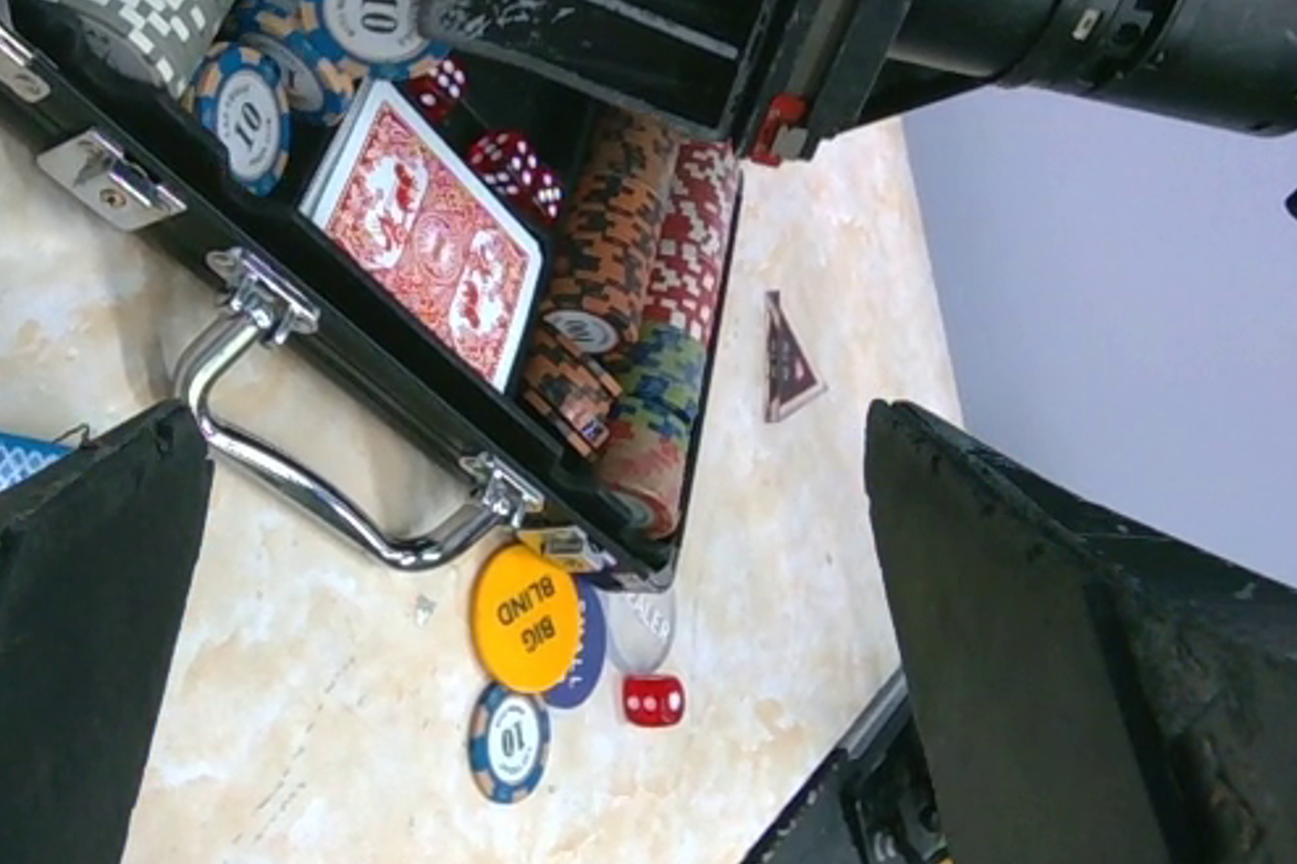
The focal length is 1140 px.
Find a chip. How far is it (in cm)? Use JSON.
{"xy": [510, 726], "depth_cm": 37.3}
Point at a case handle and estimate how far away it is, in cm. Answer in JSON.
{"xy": [271, 313], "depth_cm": 28.3}
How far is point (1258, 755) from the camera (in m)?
0.068
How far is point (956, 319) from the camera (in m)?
0.884
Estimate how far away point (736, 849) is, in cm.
48.0
